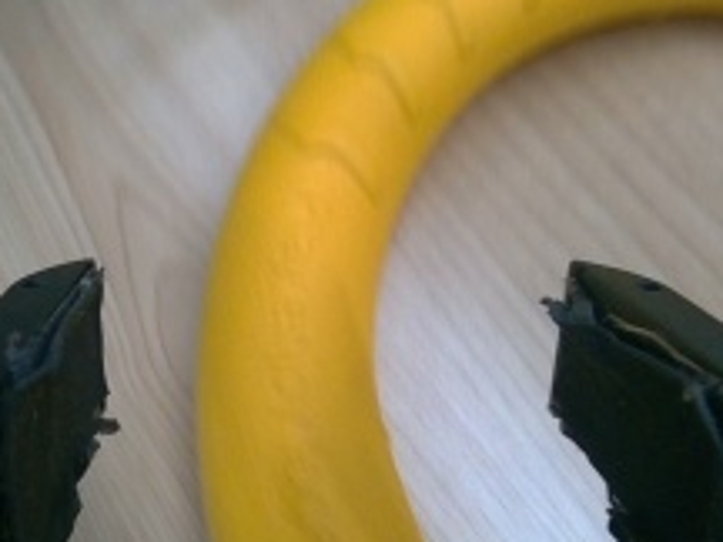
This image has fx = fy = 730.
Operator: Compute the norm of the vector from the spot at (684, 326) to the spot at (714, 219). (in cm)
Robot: 14.2 cm
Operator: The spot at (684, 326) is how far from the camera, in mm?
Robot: 85 mm
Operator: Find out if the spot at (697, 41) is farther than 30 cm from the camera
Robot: no
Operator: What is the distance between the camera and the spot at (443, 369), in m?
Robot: 0.190 m
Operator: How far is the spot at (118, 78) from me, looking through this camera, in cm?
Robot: 21.6 cm
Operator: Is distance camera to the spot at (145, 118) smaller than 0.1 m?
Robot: no
